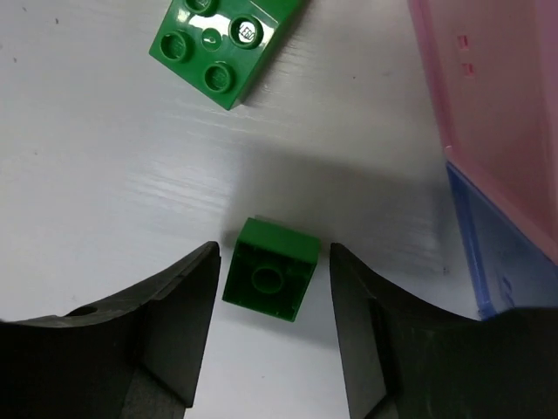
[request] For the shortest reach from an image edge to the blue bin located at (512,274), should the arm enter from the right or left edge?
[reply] right
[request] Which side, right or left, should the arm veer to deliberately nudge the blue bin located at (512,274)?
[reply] right
